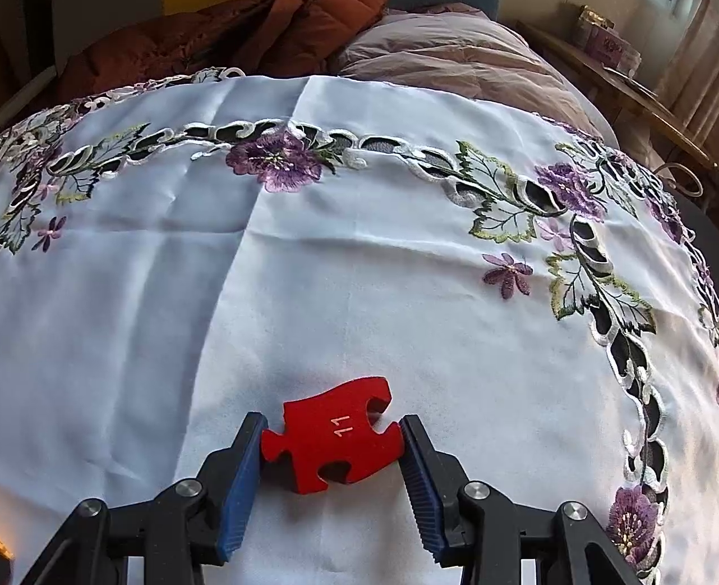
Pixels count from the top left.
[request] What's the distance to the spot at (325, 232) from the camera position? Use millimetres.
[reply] About 162 mm from the camera.
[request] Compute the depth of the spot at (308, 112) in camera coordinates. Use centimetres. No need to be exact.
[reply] About 22 cm.
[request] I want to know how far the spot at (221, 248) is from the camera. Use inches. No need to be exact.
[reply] The depth is 6 in.
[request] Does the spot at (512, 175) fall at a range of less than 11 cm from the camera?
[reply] Nope
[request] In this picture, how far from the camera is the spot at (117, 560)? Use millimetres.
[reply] Close to 47 mm.
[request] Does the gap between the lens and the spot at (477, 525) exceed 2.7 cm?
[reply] Yep
